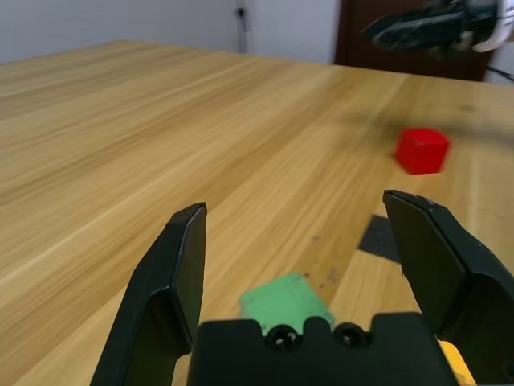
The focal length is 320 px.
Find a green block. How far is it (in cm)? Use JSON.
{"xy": [284, 302], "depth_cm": 21.2}
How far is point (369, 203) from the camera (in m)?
0.312
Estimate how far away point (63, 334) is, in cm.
19.0
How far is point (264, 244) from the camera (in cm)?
25.9
